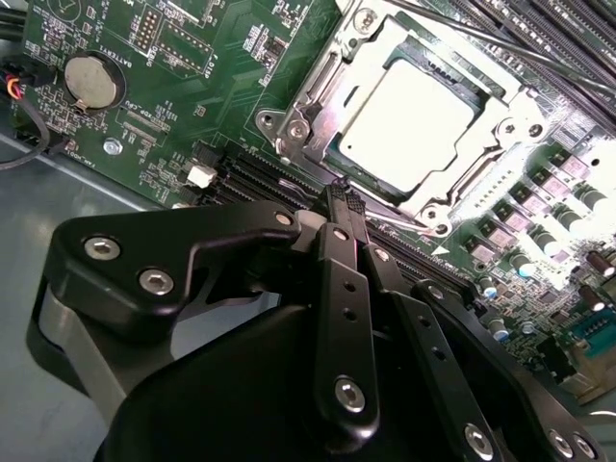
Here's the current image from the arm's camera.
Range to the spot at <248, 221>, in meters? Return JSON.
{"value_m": 0.105}
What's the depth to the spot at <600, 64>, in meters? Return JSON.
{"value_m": 0.139}
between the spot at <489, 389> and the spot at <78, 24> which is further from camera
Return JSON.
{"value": "spot at <78, 24>"}
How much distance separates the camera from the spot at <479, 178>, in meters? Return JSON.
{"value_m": 0.160}
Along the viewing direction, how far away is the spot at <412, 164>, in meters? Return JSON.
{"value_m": 0.156}
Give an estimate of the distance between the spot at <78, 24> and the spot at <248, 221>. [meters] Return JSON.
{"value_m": 0.109}
